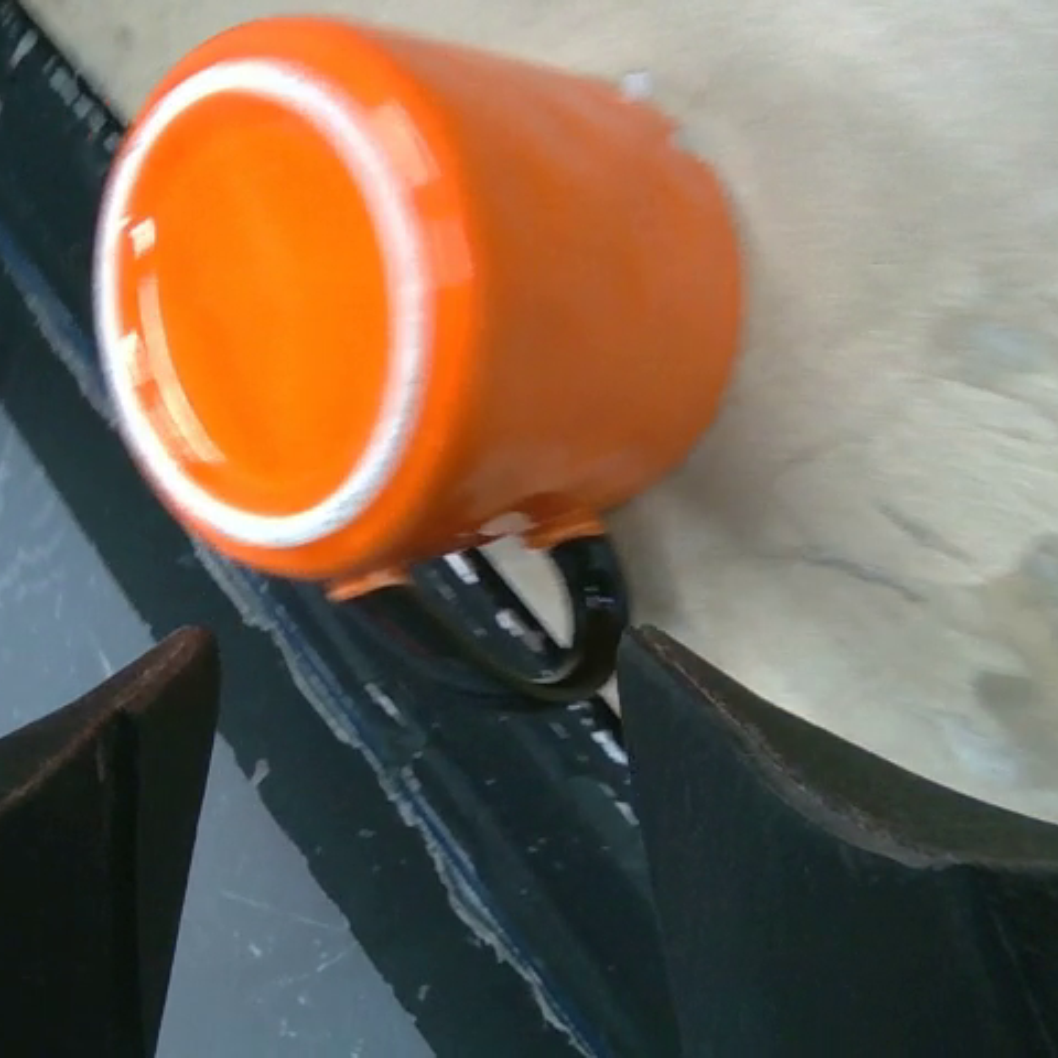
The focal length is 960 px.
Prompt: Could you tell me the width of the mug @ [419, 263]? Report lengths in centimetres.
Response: 11.1

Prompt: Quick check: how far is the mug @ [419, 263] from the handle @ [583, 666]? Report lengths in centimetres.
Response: 9.9

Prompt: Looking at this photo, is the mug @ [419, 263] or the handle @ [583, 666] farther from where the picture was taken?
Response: handle

